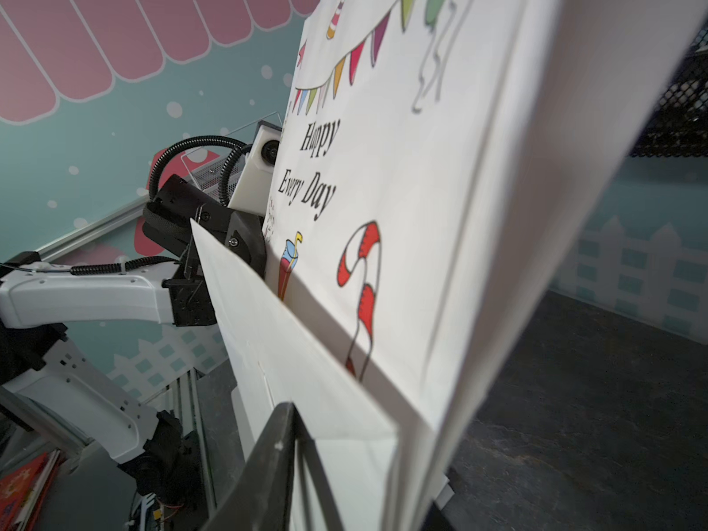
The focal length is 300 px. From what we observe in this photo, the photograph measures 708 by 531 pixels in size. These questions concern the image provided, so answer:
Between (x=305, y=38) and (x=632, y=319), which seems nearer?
(x=305, y=38)

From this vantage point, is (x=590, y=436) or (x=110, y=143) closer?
(x=590, y=436)

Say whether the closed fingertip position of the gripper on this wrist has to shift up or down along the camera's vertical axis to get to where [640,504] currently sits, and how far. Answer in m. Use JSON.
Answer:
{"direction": "down", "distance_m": 0.200}

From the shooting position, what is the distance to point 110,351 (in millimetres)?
669

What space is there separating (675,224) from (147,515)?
0.936 metres

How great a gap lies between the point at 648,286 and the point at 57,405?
88.4 centimetres

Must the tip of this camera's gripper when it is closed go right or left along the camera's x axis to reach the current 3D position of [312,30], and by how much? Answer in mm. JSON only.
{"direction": "left", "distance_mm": 21}

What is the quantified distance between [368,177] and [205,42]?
0.743 meters

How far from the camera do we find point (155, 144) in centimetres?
60.9

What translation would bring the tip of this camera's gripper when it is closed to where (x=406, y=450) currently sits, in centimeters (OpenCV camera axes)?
(2.0, -0.6, -2.2)

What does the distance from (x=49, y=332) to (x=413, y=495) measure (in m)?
0.493

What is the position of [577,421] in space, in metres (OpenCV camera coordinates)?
(0.306, 0.200, 0.447)

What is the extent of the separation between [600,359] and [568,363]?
4.3cm

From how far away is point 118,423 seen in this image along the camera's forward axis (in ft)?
1.313

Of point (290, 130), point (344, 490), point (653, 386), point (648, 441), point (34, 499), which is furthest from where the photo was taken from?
point (34, 499)

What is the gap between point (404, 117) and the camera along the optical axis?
7.8 cm

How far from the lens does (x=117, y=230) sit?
607 millimetres

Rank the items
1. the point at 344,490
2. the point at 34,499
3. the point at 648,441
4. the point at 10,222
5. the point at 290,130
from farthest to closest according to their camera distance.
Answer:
the point at 34,499 > the point at 10,222 > the point at 648,441 > the point at 290,130 > the point at 344,490

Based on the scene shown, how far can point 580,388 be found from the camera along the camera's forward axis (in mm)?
478

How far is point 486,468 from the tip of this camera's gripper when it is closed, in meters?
0.438

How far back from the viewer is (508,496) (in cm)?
40.4

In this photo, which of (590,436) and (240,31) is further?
(240,31)

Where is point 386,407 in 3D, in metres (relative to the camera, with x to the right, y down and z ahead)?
(0.009, 0.037, 0.086)

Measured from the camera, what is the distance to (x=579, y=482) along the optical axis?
15.60 inches

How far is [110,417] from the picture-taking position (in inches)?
15.42

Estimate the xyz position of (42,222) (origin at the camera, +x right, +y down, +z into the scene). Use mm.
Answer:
(-626, -79, 539)

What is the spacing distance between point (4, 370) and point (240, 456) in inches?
14.75
